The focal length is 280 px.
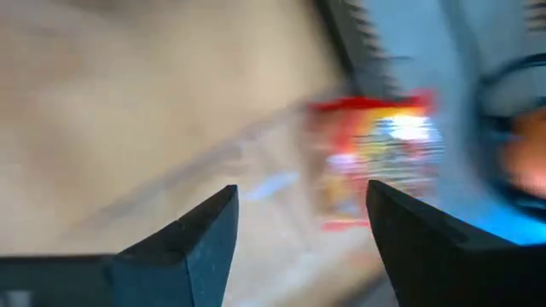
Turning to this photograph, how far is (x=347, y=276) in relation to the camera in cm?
30.4

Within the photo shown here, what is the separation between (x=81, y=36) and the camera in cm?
21.9

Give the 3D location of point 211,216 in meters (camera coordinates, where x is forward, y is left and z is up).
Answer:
(0.078, 0.017, -0.017)

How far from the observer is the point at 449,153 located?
0.336m

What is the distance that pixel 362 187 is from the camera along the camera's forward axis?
0.278 meters

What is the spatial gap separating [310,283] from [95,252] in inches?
8.11

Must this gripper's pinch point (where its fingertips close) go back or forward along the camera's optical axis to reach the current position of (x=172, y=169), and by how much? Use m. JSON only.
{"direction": "forward", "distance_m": 0.136}

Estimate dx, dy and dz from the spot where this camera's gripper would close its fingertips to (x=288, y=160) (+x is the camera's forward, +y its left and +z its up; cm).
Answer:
(16.7, -0.6, 1.2)

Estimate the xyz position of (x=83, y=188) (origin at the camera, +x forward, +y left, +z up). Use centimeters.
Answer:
(22.5, 15.5, -2.9)

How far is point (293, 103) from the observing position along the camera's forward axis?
0.275 m

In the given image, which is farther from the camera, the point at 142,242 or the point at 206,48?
the point at 206,48

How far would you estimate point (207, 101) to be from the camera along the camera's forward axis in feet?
0.822

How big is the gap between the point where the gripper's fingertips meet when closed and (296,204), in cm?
17.6

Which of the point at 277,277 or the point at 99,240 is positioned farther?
the point at 277,277

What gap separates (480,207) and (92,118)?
453mm

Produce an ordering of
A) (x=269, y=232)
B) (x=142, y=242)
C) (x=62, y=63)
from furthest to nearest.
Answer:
(x=269, y=232) > (x=62, y=63) > (x=142, y=242)

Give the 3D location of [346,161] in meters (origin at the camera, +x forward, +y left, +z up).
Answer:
(0.274, -0.073, -0.008)

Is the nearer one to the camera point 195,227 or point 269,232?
point 195,227

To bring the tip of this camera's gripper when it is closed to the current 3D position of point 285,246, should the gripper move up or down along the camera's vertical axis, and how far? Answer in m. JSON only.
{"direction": "down", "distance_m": 0.075}

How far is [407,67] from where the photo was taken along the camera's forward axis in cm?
31.0

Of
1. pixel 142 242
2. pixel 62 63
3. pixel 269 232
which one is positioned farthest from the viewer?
pixel 269 232

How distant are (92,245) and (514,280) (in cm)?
27.0

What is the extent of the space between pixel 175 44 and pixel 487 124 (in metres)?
0.382

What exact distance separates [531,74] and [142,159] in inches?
19.25

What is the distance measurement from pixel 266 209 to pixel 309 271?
84 mm

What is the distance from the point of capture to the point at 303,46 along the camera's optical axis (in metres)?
0.274

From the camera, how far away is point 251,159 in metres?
0.265
